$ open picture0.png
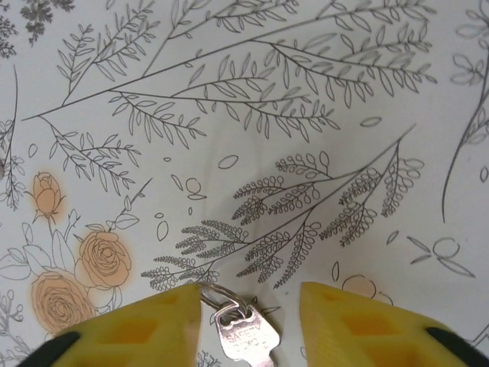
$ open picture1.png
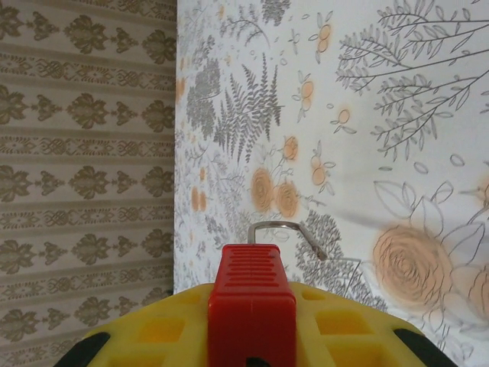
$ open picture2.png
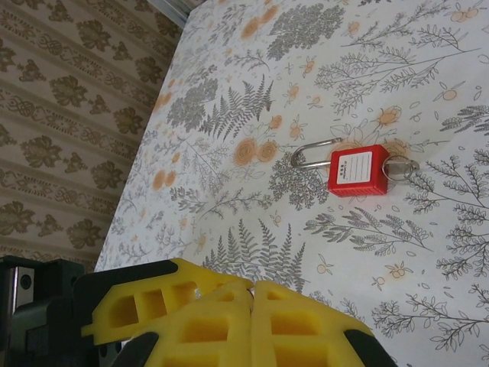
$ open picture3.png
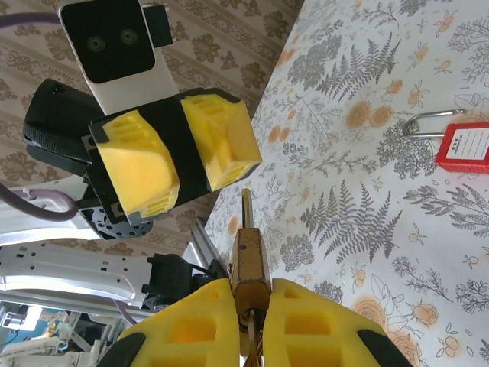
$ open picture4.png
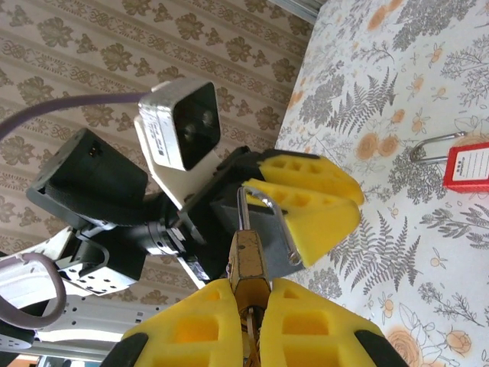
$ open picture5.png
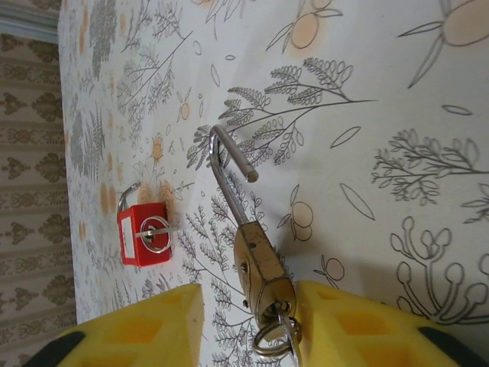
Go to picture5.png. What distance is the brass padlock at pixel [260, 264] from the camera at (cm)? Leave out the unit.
8.7
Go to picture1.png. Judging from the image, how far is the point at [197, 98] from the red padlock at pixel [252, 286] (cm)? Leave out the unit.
41.0
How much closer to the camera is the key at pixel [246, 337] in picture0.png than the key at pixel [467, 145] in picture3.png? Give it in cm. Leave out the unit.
12.6
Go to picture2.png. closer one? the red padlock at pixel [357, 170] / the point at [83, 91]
red padlock at pixel [357, 170]
